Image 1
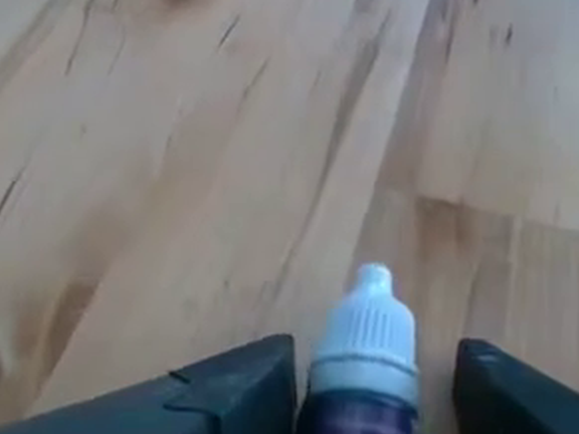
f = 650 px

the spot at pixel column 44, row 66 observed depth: 11.6 cm
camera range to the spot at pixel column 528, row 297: 9.7 cm
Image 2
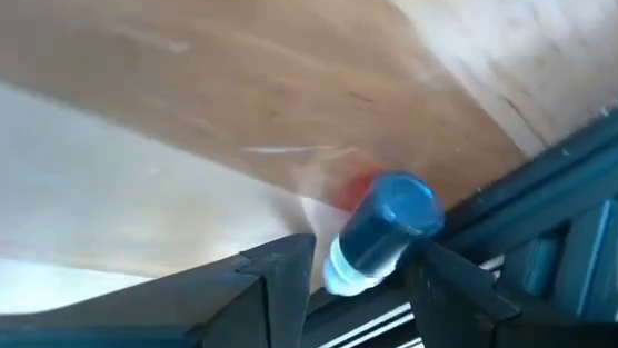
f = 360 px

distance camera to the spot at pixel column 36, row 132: 6.9 cm
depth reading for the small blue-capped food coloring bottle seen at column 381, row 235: 8.8 cm
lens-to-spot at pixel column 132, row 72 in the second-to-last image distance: 11.5 cm
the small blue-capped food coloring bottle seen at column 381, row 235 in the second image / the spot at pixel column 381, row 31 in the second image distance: 4.7 cm
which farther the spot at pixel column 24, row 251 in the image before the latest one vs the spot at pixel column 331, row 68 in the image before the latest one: the spot at pixel column 331, row 68 in the image before the latest one
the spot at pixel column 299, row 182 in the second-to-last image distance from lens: 10.4 cm
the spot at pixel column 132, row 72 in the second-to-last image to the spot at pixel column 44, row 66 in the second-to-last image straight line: 1.5 cm
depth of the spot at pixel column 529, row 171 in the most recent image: 9.7 cm
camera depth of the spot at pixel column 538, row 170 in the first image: 10.9 cm
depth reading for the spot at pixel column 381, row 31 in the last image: 6.3 cm
